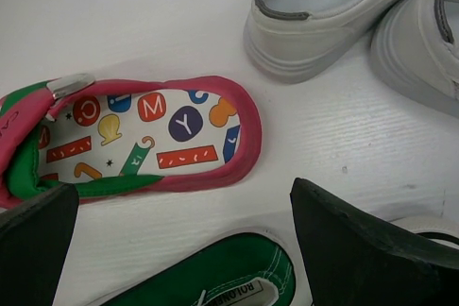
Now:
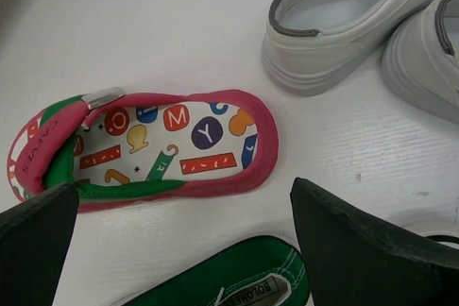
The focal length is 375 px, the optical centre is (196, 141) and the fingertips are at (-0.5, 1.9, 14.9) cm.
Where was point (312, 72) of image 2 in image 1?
[298, 58]
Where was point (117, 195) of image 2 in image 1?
[88, 192]
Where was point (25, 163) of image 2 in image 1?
out of view
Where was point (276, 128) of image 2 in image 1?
[259, 119]
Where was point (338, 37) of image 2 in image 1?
[329, 21]
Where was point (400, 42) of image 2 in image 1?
[393, 27]
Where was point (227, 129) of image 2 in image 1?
[207, 120]
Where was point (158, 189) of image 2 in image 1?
[133, 185]
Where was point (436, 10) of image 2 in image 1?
out of view
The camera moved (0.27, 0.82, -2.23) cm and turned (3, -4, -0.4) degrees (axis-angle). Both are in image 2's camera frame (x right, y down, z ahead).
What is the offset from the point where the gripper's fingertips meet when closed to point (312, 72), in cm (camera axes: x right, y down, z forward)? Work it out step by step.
Match in image 1: (298, 58)
Lens distortion: small
With the camera's turn undone = (298, 58) rotated by (-3, 4, 0.4) degrees = (326, 78)
Disparity in x = 326 - 312 = 14 px
Pixels from centre = 326 - 196 = 130 px
Depth = (focal length · move right - pixels from centre · move ahead) / disparity = (375 · 0.27 - 130 · (-2.23)) / 14 = (101.25 - (-289.9)) / 14 = 391.15 / 14 = 27.9 cm
Right of the camera = (x - centre x) · depth / focal length = (312 - 196) · 27.9 / 375 = 8.6 cm
Down from the camera = (y - centre y) · depth / focal length = (72 - 141) · 27.9 / 375 = -5.1 cm
From the fingertips = (right, down, depth) - fingertips = (8.6, -5.1, 27.9) - (-0.5, 1.9, 14.9) = (9.1, -7.0, 13.0) cm
If I closed now, would that point be between the fingertips? no
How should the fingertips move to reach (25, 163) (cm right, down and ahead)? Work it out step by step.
Match in image 1: out of view, so can't triangulate
Depth by eye ≈ 28.5 cm
Right of the camera = (x - centre x) · depth / focal length = (25 - 196) · 28.5 / 375 = -13.0 cm
Down from the camera = (y - centre y) · depth / focal length = (163 - 141) · 28.5 / 375 = 1.7 cm
From the fingertips = (right, down, depth) - fingertips = (-13.0, 1.7, 28.5) - (-0.5, 1.9, 14.9) = (-12.5, -0.2, 13.6) cm
If I closed now, would that point be between the fingertips? no
